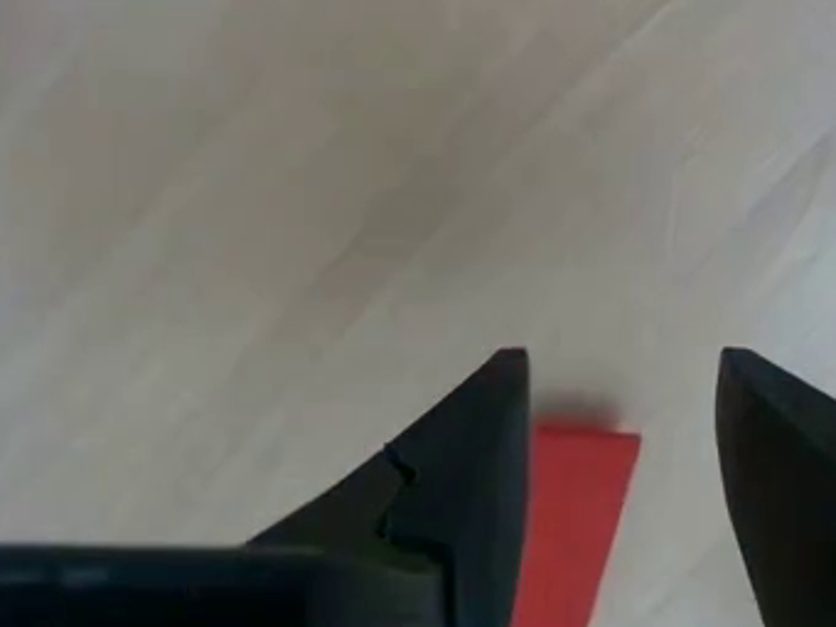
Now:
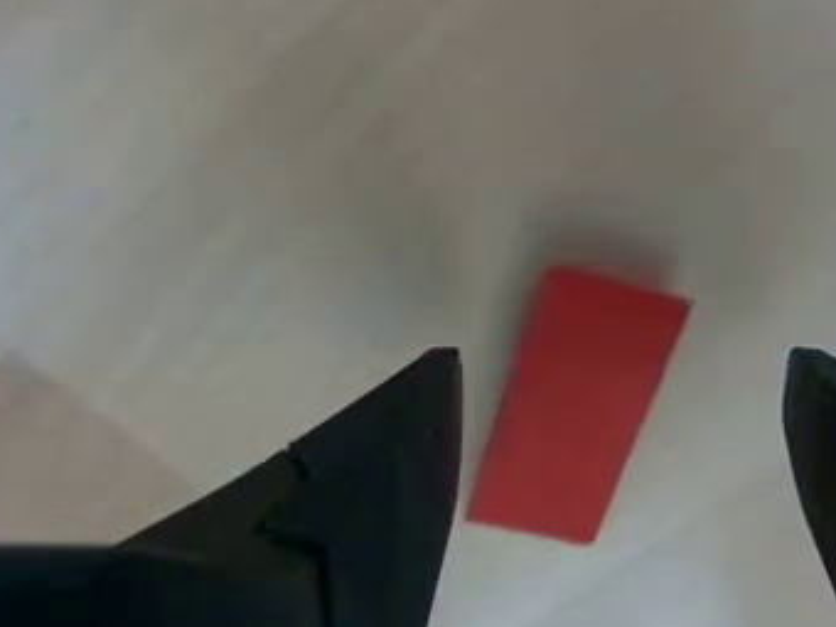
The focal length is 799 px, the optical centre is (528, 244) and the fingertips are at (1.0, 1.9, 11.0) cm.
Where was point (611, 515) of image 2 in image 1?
[594, 618]
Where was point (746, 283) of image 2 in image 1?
[675, 412]
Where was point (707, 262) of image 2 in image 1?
[645, 399]
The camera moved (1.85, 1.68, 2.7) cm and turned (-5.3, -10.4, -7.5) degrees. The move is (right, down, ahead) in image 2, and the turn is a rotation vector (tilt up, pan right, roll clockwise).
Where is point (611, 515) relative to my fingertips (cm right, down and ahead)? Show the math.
In image 1: (594, 618)
Lens distortion: small
Corrected for the turn = (594, 618) rotated by (5.3, 10.4, 7.5) degrees = (693, 554)
Parallax in x = 693 - 611 = 82 px
Pixels from centre = 693 - 528 = 165 px
Depth = (focal length * move right - pixels from centre * move ahead) / parallax = (799 * 1.85 - 165 * 2.7) / 82 = (1478.15 - 445.5) / 82 = 1032.65 / 82 = 12.6 cm
Right of the camera = (x - centre x) * depth / focal length = (611 - 528) * 12.6 / 799 = 1.3 cm
Down from the camera = (y - centre y) * depth / focal length = (515 - 244) * 12.6 / 799 = 4.3 cm
Offset = (right, down, depth) - fingertips = (1.3, 4.3, 12.6) - (1.0, 1.9, 11.0) = (0.3, 2.4, 1.6) cm
Between the fingers? no
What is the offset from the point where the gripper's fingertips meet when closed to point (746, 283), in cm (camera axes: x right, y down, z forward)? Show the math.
In image 1: (675, 412)
Lens distortion: small
Corrected for the turn = (675, 412) rotated by (5.3, 10.4, 7.5) degrees = (808, 370)
Parallax in y = 370 - 283 = 87 px
Pixels from centre = 370 - 244 = 126 px
Depth = (focal length * move down - pixels from centre * move ahead) / parallax = (799 * 1.68 - 126 * 2.7) / 87 = (1342.32 - 340.2) / 87 = 1002.12 / 87 = 11.5 cm
Right of the camera = (x - centre x) * depth / focal length = (746 - 528) * 11.5 / 799 = 3.1 cm
Down from the camera = (y - centre y) * depth / focal length = (283 - 244) * 11.5 / 799 = 0.6 cm
Offset = (right, down, depth) - fingertips = (3.1, 0.6, 11.5) - (1.0, 1.9, 11.0) = (2.1, -1.3, 0.5) cm
Between the fingers? maybe
